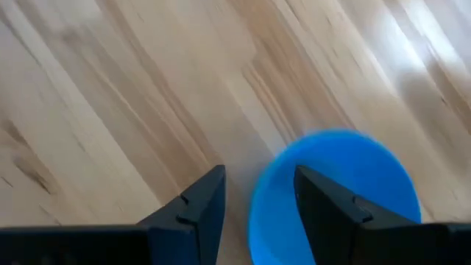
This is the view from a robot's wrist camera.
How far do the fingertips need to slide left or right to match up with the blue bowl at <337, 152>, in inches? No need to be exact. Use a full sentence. I need to move sideways to line up with the blue bowl at <337, 152>, and the move is 2in to the right.
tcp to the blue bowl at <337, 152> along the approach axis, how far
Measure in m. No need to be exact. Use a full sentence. Along where the gripper points, the separation between its tips and the blue bowl at <337, 152> is 0.05m.
